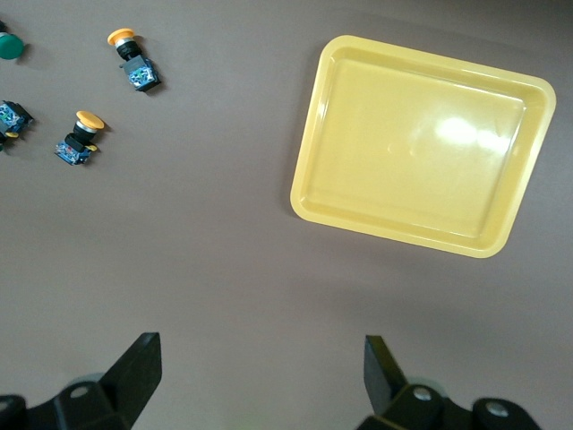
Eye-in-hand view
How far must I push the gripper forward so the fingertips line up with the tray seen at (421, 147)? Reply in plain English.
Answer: The axial distance from the jaws to the tray seen at (421, 147) is 14.7 inches.
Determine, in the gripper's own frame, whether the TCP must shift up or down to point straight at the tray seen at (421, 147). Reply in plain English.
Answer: To aim directly at the tray seen at (421, 147), the end effector must shift, in its own frame, up.
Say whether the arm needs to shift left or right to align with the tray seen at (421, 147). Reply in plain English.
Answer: The lateral correction needed for the tray seen at (421, 147) is to the right.
